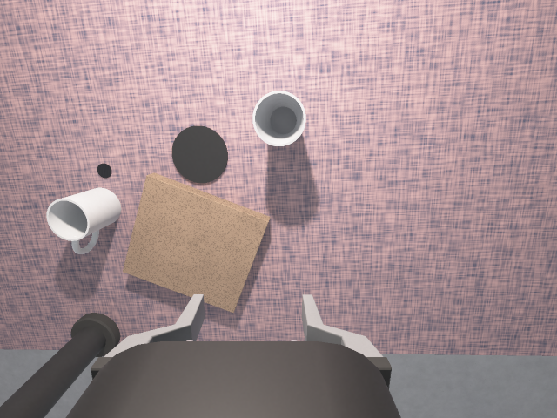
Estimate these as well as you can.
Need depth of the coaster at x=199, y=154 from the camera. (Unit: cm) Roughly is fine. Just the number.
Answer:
49
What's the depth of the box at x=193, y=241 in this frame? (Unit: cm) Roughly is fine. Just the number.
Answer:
51
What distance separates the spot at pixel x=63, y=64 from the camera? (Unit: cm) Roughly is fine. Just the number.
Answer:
48
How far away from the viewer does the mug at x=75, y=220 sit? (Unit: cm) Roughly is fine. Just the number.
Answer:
51
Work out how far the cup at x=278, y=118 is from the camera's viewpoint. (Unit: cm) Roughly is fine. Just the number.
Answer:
47
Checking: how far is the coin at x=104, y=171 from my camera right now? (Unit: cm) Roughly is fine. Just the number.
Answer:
52
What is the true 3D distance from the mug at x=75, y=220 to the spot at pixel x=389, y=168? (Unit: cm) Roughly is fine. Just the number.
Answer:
52
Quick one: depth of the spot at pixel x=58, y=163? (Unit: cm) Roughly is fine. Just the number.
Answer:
52
